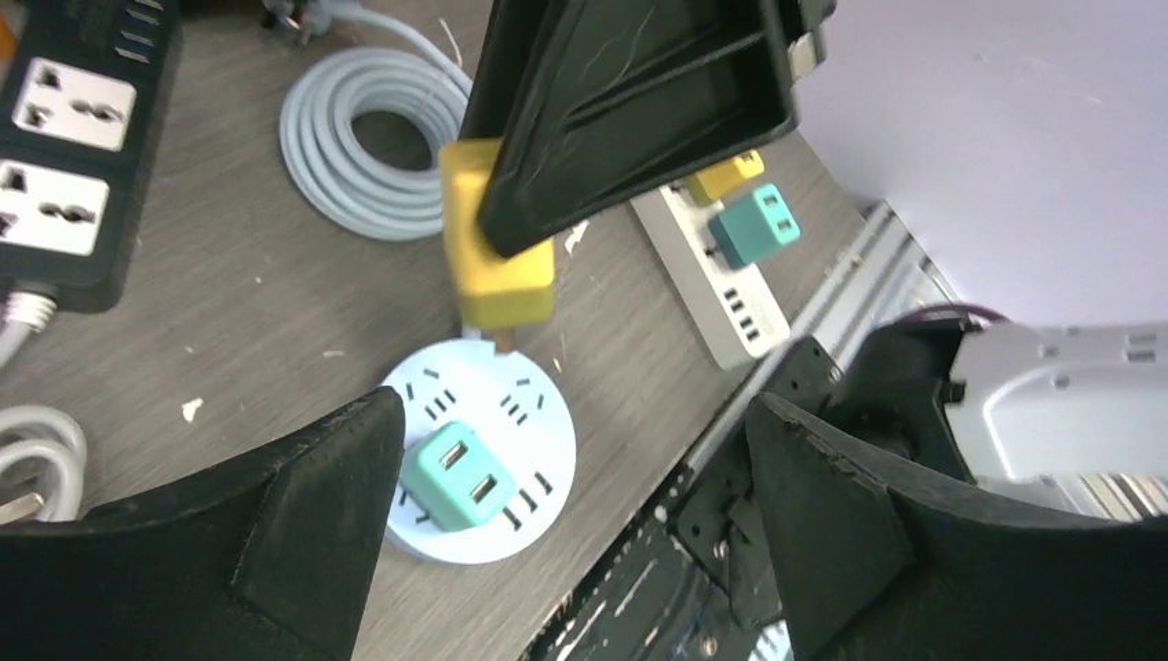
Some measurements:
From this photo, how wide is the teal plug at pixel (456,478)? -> 4.0 centimeters
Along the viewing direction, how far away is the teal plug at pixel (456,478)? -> 23.2 centimeters
